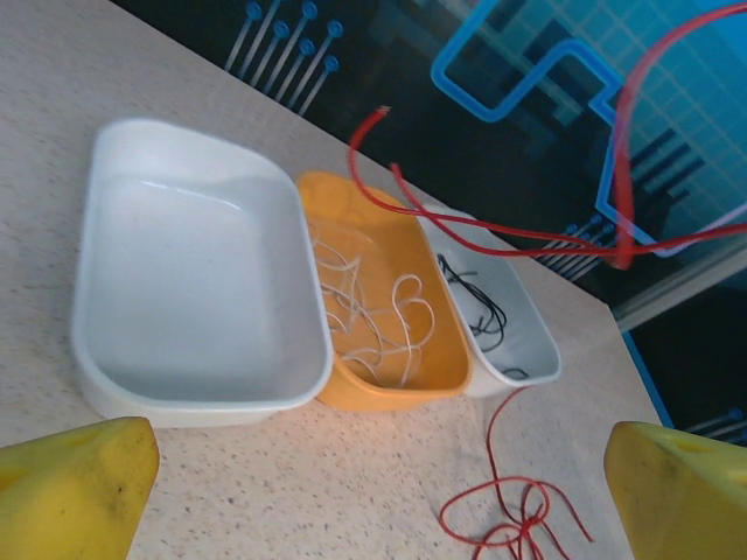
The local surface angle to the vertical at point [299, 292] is 5 deg.
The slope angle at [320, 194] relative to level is 83 deg.
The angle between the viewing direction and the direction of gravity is 53 deg.
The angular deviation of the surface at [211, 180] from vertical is 15 deg.
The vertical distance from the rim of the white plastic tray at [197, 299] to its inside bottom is 6.4 cm.
